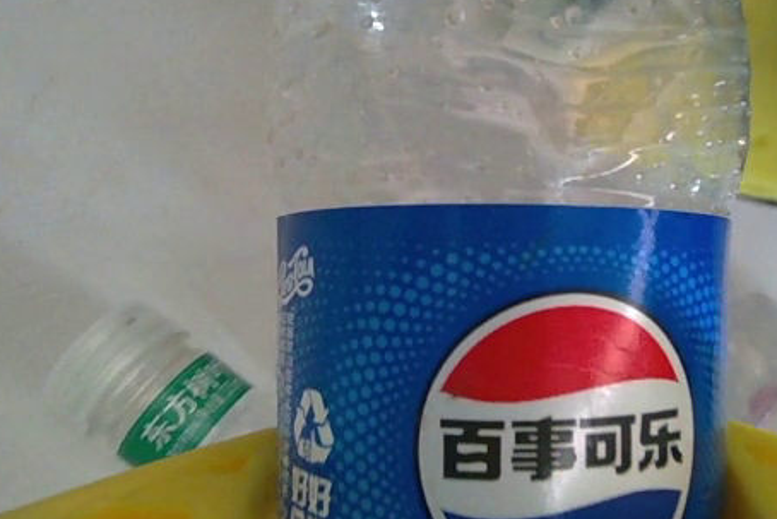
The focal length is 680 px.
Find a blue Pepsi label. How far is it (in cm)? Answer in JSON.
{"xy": [502, 427], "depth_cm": 5.8}
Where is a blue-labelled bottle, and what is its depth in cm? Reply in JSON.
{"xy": [509, 110], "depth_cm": 6.0}
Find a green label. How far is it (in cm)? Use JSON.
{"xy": [197, 398], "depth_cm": 19.9}
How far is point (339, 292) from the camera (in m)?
0.063
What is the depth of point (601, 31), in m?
0.062
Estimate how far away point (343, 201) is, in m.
0.064
